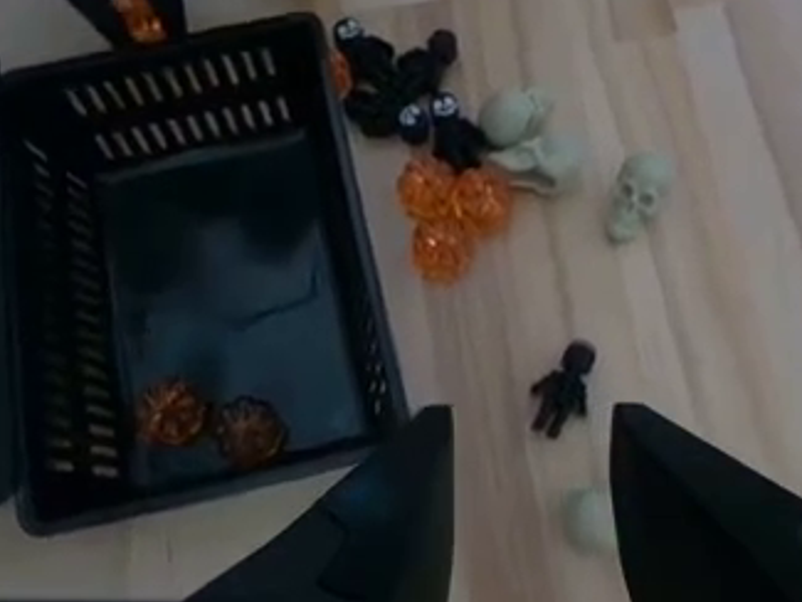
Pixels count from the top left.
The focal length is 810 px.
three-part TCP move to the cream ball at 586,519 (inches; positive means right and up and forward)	(+1.4, -4.2, +5.3)
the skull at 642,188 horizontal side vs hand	right
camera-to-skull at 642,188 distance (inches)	11.9
